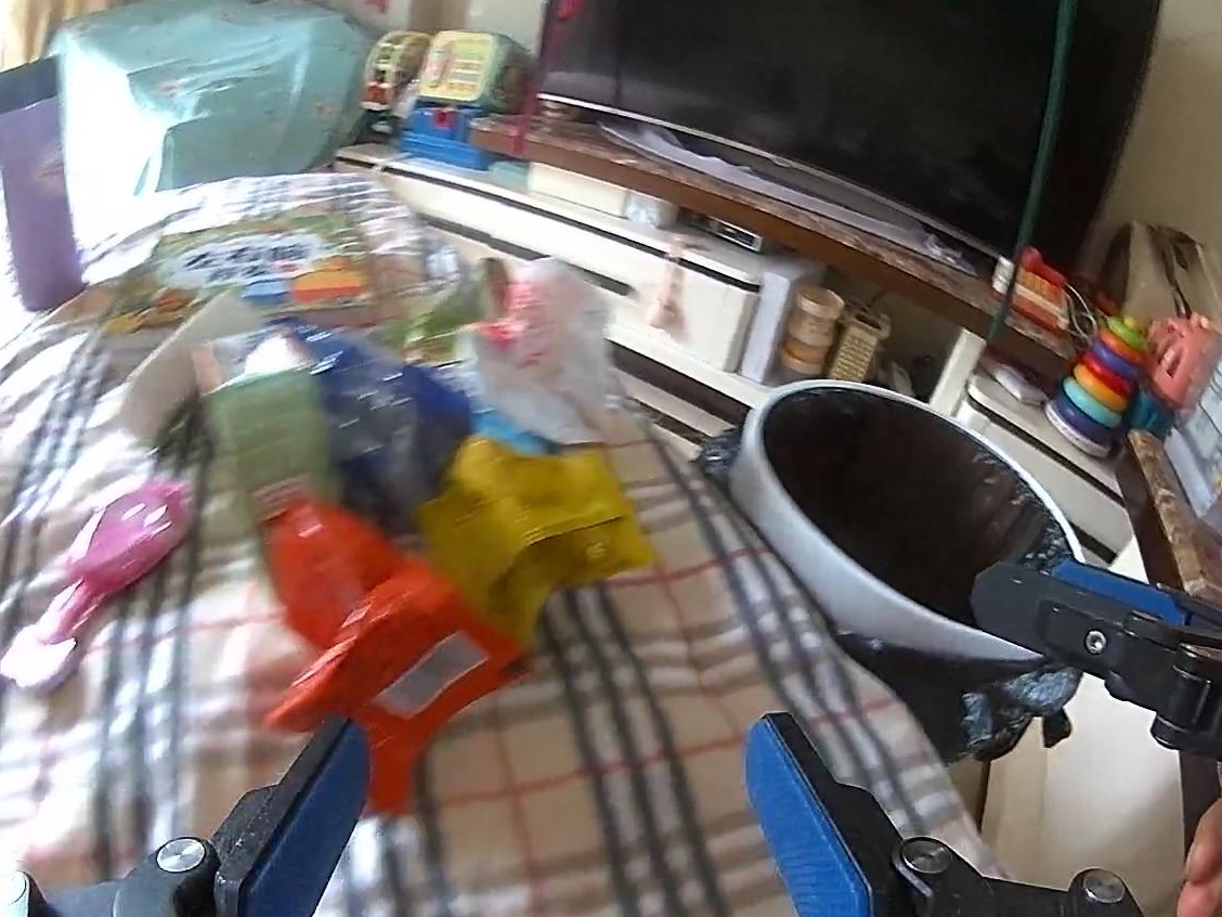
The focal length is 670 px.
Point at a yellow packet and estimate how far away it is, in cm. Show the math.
Pixel: (529, 522)
Endpoints: (471, 437), (569, 586)
Span in the image = √((569 − 471)² + (586 − 437)²) = 178 px
Physical span ≈ 5.9 cm
Distance = focal length × physical span / span in the image = 670 × 5.9 / 178 = 22.2 cm
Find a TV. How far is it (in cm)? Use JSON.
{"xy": [855, 23], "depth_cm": 84.9}
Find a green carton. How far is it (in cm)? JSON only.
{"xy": [262, 428], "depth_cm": 18.6}
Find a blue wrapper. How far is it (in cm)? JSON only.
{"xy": [391, 424], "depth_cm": 22.7}
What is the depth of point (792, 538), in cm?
26.4
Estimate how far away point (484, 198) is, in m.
1.307
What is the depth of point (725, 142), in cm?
114.6
